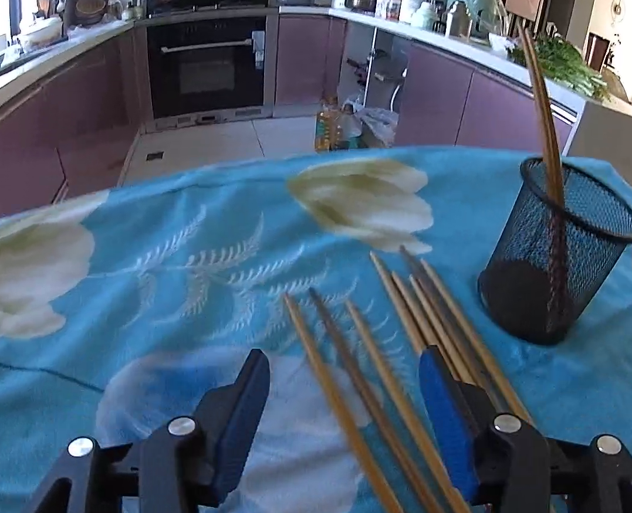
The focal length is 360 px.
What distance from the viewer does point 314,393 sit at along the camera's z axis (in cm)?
17.7

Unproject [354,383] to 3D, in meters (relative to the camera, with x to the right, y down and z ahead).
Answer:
(0.020, 0.067, 0.181)

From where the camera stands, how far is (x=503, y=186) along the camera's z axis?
345 millimetres

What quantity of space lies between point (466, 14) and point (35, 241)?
5.006 feet

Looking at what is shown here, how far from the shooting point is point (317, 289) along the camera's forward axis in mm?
231

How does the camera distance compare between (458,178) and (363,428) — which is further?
(458,178)

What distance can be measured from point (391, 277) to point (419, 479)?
0.137 m

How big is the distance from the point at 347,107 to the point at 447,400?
183.0 cm

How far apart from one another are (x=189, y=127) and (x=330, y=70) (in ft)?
3.303

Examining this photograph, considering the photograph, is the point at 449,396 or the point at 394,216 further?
the point at 394,216

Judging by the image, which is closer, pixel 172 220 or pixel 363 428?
pixel 363 428

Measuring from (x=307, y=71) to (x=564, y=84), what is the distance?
6.135ft

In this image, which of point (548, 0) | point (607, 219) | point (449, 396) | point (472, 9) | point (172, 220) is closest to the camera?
point (449, 396)

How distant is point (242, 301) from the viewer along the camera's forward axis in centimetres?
21.8

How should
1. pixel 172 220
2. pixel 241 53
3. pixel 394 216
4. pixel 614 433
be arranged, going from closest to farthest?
pixel 614 433 < pixel 172 220 < pixel 394 216 < pixel 241 53

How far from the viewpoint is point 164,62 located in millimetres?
1882

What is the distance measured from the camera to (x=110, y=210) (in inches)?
10.16

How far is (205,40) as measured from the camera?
1880 millimetres

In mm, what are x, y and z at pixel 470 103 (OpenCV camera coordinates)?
(472, -482, 981)

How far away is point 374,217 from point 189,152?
1909mm

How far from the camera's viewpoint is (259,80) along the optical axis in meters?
2.166

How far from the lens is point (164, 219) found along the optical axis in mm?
258

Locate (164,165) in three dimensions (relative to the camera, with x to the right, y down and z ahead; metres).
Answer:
(-0.835, -0.497, 1.819)
